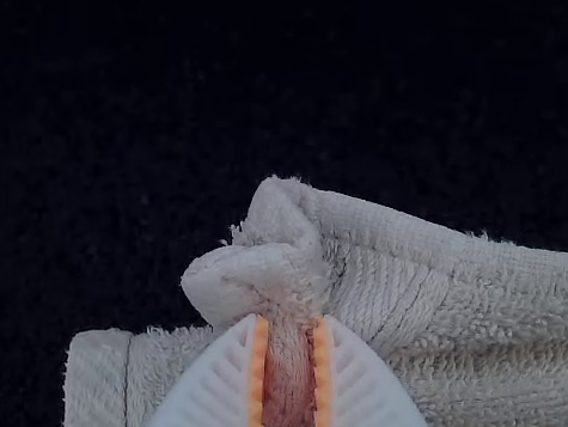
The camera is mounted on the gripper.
**whether pixel (553, 105) is farther from the viewer than pixel (275, 313)**
Yes.

**Estimate depth: pixel (355, 392).**
11.1 centimetres.

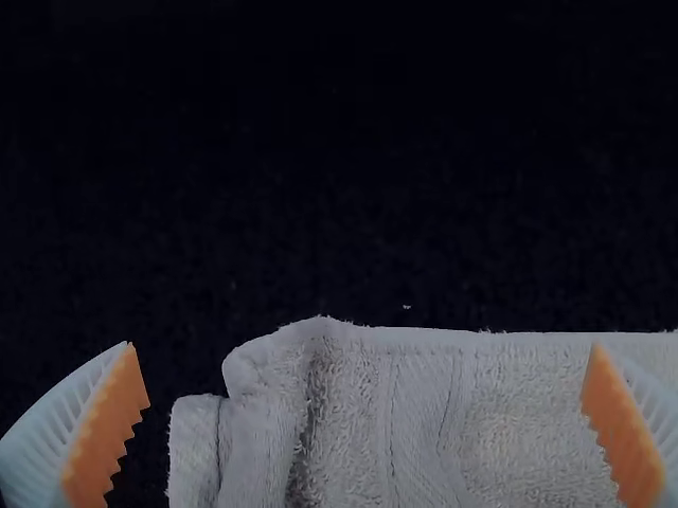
**whether pixel (247, 134) is farther from the viewer than pixel (491, 451)**
Yes.

**Estimate depth: pixel (398, 349).**
15.9 centimetres.

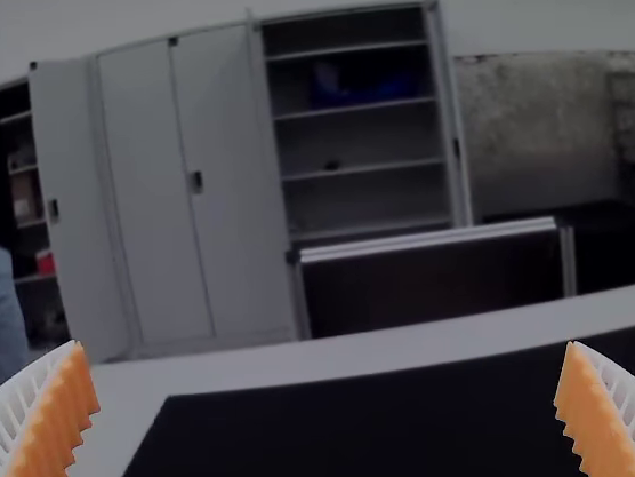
**whether pixel (278, 164) is farther from the viewer than pixel (115, 397)**
Yes.

**Estimate depth: pixel (110, 163).**
355.4 centimetres.

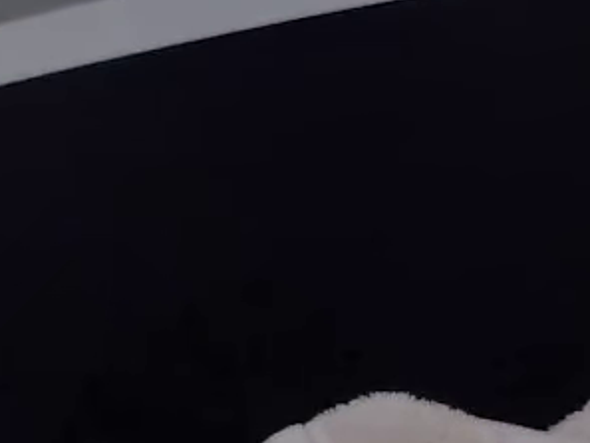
**whether pixel (167, 442) is farther from the viewer than pixel (485, 6)**
No.

**Estimate depth: pixel (461, 400).**
42.3 centimetres.

